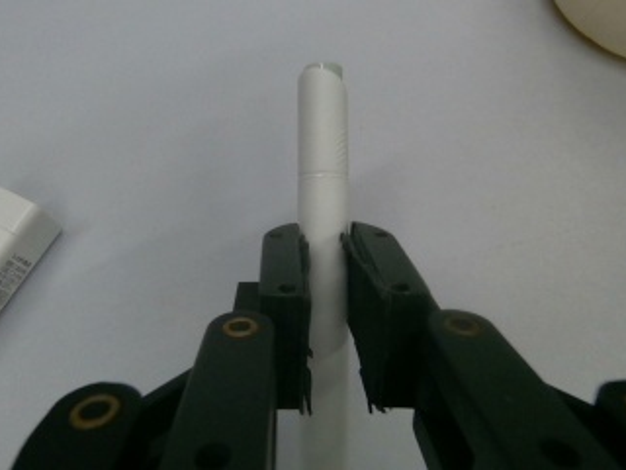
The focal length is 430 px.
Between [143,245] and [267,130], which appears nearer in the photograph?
[143,245]

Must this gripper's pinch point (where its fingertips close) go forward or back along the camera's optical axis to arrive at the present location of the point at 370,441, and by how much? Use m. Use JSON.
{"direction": "forward", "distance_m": 0.020}

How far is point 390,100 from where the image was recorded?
183mm

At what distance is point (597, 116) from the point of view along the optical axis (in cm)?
19.0

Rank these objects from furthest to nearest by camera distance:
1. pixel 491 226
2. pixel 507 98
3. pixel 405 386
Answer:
pixel 507 98
pixel 491 226
pixel 405 386

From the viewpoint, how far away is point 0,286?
0.417 feet

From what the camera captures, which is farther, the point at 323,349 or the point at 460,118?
the point at 460,118

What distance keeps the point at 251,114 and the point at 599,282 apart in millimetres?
146

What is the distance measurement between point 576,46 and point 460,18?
5.4 cm

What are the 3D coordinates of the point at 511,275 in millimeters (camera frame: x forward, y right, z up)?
(160, 72, -15)

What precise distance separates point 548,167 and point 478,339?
0.14 m

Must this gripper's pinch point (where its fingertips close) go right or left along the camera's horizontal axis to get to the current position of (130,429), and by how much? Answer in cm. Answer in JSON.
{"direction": "left", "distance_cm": 2.4}

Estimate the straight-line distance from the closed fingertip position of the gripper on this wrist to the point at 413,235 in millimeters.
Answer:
60

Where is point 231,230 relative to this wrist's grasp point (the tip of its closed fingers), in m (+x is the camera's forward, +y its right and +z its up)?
(0.041, -0.031, 0.009)

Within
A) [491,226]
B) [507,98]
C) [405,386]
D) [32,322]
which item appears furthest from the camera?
[507,98]

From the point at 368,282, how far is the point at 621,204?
5.68 inches

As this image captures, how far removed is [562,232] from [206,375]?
0.511 ft

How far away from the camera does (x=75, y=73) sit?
0.569ft

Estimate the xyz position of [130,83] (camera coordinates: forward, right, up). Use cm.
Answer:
(17.4, -7.8, 6.4)

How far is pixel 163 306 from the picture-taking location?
0.14 m

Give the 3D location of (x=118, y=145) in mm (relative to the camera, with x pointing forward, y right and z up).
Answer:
(163, -77, 35)

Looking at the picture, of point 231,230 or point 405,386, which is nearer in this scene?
point 405,386

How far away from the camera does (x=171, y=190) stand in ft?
0.52

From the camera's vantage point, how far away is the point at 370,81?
186 millimetres

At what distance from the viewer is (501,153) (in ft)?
0.59

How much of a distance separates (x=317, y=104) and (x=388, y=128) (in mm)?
78

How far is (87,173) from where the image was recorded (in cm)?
15.7
